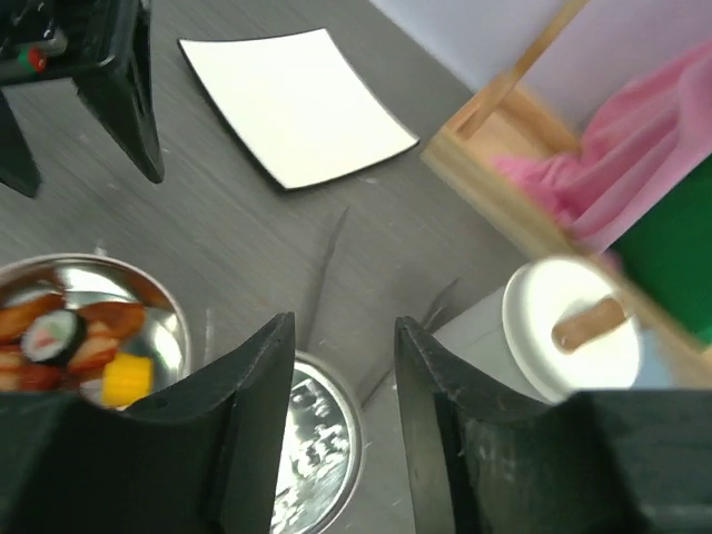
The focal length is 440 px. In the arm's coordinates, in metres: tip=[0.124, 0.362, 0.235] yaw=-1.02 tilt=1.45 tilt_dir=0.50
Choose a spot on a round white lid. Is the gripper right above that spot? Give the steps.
Round white lid: pixel (554, 288)
Spot straight below the gripper: (231, 444)
Gap right in the image ≈ 0.182 m
Gap up in the image ≈ 0.089 m
Image right, in the arm's axes = (cos(yaw), sin(yaw)) = (cos(-1.02), sin(-1.02)) = (0.523, -0.852)
Image up, in the arm's axes = (-sin(yaw), cos(yaw)) = (0.852, 0.523)
Move = gap right × image right + gap up × image up = 0.182 × (0.523, -0.852) + 0.089 × (0.852, 0.523) = (0.171, -0.109) m
Target = tip + move = (0.124, 0.362) + (0.171, -0.109) = (0.295, 0.253) m
Length of the move = √(0.171² + (-0.109)²) = 0.203 m
Lined up (within 0.02 m)? 0.203 ≥ 0.02, so no
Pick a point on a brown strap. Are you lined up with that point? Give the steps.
Brown strap: pixel (572, 333)
Spot straight below the gripper: (231, 444)
Gap right in the image ≈ 0.186 m
Gap up in the image ≈ 0.054 m
Image right, in the arm's axes = (cos(yaw), sin(yaw)) = (cos(-1.02), sin(-1.02)) = (0.523, -0.852)
Image up, in the arm's axes = (-sin(yaw), cos(yaw)) = (0.852, 0.523)
Move = gap right × image right + gap up × image up = 0.186 × (0.523, -0.852) + 0.054 × (0.852, 0.523) = (0.143, -0.130) m
Target = tip + move = (0.124, 0.362) + (0.143, -0.130) = (0.267, 0.232) m
Length of the move = √(0.143² + (-0.130)²) = 0.193 m
Lined up (within 0.02 m)? 0.193 ≥ 0.02, so no
